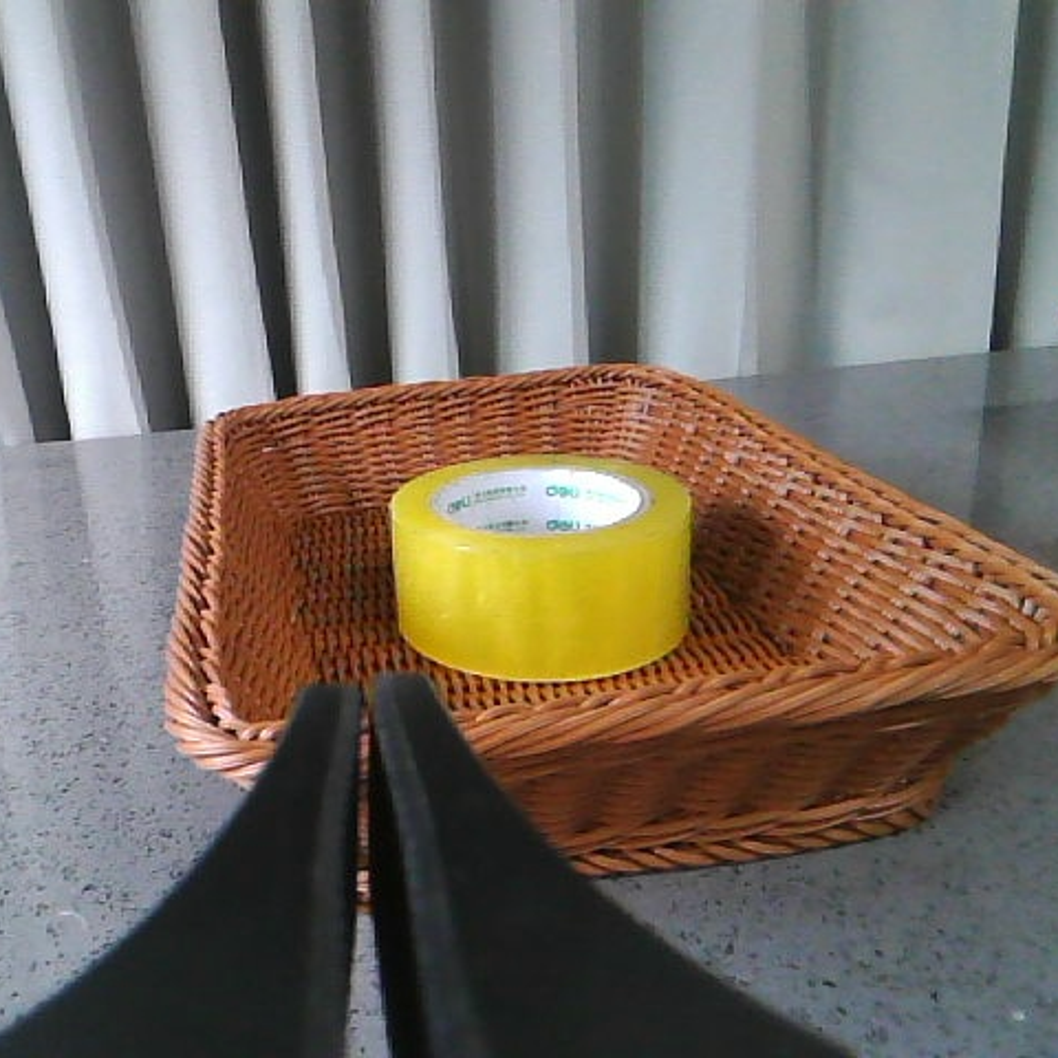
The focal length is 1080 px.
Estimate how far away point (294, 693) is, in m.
0.35
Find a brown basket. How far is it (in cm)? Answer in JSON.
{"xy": [225, 638], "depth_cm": 31.1}
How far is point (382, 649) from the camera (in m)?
0.40
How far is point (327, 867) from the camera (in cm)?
7.7
